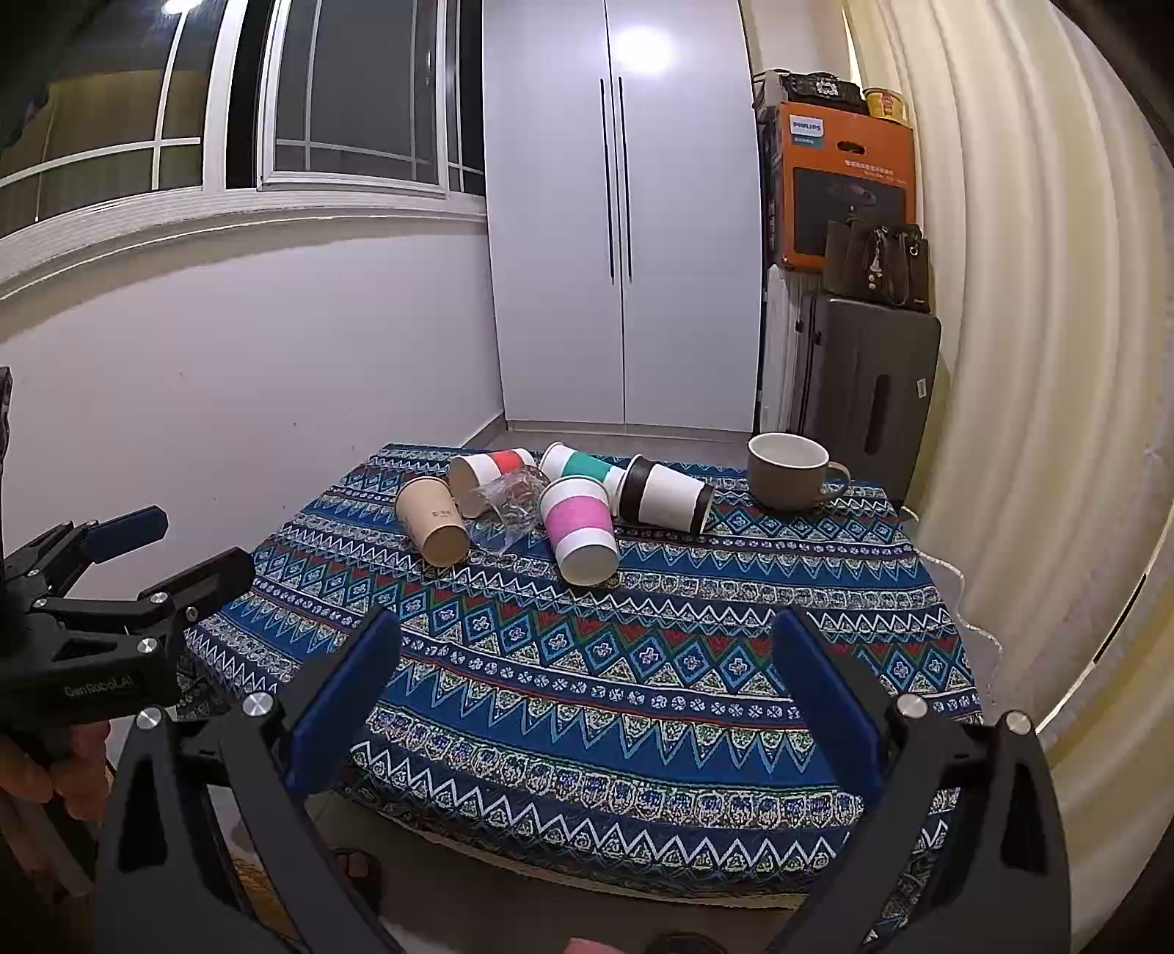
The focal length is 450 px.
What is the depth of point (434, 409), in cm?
139.9
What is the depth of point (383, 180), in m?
0.93
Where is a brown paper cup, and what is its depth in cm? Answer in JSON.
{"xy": [425, 508], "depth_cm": 43.9}
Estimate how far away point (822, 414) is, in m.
1.05
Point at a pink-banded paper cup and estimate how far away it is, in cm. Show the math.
Pixel: (577, 511)
Opposite edges: (568, 476), (592, 585)
Size in the image = sqrt((592 - 568)^2 + (585 - 476)^2) = 112 px
True size ≈ 11.1 cm
Depth = focal length * true size / size in the image = 450 * 11.1 / 112 = 44.6 cm
